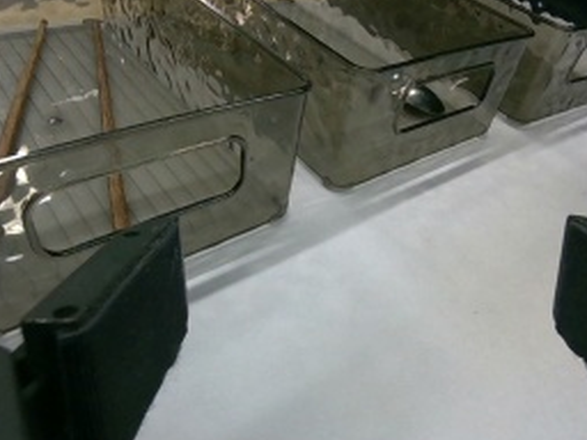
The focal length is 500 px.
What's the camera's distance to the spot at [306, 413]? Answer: 0.186 metres
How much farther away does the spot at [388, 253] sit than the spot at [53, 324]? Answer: 0.186 metres
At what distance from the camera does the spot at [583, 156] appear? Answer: 0.346 metres
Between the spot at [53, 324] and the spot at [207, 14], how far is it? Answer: 0.229 metres
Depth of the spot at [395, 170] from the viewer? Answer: 0.305 metres
